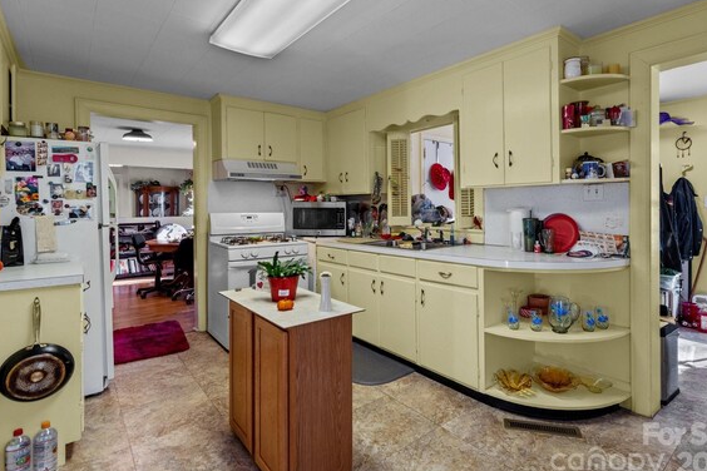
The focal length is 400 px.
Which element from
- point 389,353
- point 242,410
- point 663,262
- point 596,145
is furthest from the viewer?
point 663,262

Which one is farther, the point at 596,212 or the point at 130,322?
the point at 130,322

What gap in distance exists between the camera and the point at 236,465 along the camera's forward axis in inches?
79.0

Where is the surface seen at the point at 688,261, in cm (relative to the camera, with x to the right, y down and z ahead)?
(355, 27, 404)

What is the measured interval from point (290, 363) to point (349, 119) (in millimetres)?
3259

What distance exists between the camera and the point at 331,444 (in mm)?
1751

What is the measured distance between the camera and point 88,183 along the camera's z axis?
2.69 metres

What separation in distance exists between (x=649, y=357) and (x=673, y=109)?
10.5 feet

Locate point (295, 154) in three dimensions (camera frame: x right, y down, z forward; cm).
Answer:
(-64, -90, 444)

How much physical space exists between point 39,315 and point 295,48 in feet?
7.16

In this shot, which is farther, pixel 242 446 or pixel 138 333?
pixel 138 333

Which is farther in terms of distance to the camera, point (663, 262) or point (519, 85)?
point (663, 262)

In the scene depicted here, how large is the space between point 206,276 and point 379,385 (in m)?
2.28

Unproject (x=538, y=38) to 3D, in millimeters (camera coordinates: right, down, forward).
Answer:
(1204, -1284, 2499)

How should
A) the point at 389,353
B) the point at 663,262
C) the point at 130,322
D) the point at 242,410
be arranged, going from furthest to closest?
the point at 130,322
the point at 663,262
the point at 389,353
the point at 242,410

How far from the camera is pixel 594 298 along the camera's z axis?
8.44ft

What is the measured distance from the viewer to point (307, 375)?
1.65 m

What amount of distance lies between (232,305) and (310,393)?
0.75m

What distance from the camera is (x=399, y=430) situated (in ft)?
7.40

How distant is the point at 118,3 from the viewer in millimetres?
2224

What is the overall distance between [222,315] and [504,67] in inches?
123

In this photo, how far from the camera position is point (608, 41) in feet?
8.07

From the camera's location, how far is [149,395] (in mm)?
2820
